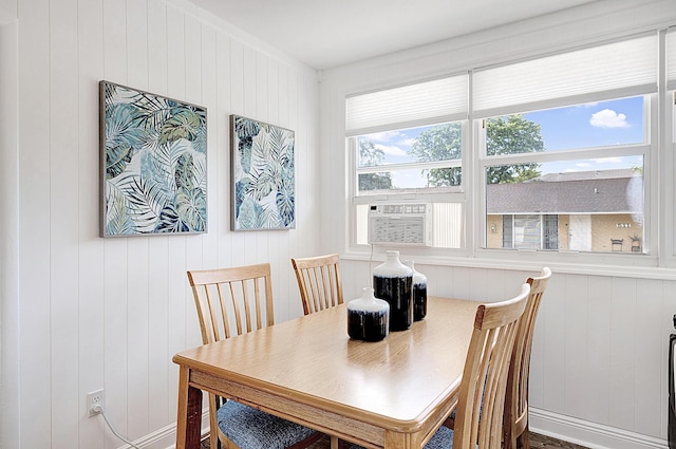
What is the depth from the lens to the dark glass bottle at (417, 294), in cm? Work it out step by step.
Opposite edges: (412, 260), (421, 320)
Physical size parallel to the image plane ≈ 30.1 cm
Size in pixels = √((421 − 412)² + (320 − 260)²) = 61 px
Focal length ≈ 400 px
Distance = focal length × physical size ÷ size in pixels = 400 × 30.1 ÷ 61 = 197.4 cm
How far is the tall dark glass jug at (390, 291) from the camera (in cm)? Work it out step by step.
Opposite edges: (392, 250), (392, 331)
Physical size parallel to the image plane ≈ 36.0 cm
Size in pixels = 331 − 250 = 81 px
Distance = focal length × physical size ÷ size in pixels = 400 × 36.0 ÷ 81 = 177.8 cm
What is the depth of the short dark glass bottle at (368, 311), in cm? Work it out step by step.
Opposite edges: (368, 287), (368, 342)
Physical size parallel to the image plane ≈ 22.0 cm
Size in pixels = 342 − 287 = 55 px
Distance = focal length × physical size ÷ size in pixels = 400 × 22.0 ÷ 55 = 160.0 cm
